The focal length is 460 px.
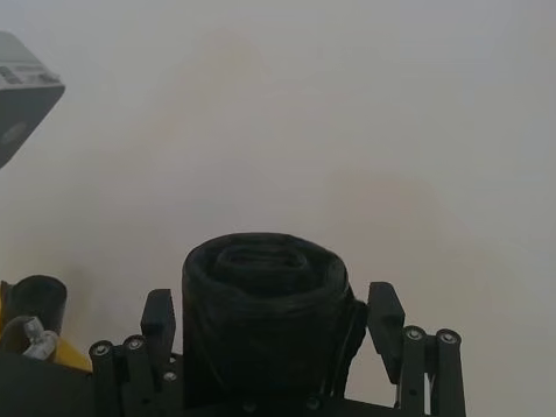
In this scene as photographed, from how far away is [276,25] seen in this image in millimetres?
262

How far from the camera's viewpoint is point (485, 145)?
229 mm

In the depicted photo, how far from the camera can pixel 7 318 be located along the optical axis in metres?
0.32

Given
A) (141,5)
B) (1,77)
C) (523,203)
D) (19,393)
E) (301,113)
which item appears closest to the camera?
(1,77)

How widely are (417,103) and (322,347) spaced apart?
0.515 feet

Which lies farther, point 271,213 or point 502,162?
point 271,213

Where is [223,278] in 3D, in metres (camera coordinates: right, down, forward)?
(-0.017, 0.021, 0.136)

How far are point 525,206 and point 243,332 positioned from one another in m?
0.17

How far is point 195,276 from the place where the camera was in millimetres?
136

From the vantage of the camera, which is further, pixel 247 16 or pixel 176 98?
pixel 176 98

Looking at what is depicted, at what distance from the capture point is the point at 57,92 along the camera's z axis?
0.14 metres

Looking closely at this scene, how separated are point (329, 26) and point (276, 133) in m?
0.07

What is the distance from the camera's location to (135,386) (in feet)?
0.43

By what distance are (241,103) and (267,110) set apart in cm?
1.9

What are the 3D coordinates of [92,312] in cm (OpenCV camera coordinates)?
(-16.8, 9.5, 40.4)

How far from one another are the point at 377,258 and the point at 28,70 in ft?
0.67

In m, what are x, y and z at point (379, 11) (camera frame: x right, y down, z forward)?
(0.051, -0.100, 0.236)

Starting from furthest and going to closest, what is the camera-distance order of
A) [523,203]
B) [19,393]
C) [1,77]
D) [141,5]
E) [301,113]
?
[141,5] > [301,113] > [523,203] > [19,393] > [1,77]

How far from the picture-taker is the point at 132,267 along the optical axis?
1.202ft

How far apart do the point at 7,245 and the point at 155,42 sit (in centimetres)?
27.7

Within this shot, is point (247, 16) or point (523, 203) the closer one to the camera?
point (523, 203)

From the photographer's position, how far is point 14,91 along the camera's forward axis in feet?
0.38

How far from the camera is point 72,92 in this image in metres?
0.35
